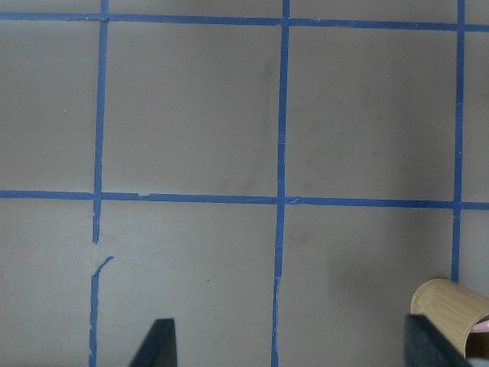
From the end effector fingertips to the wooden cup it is 33.9 cm.
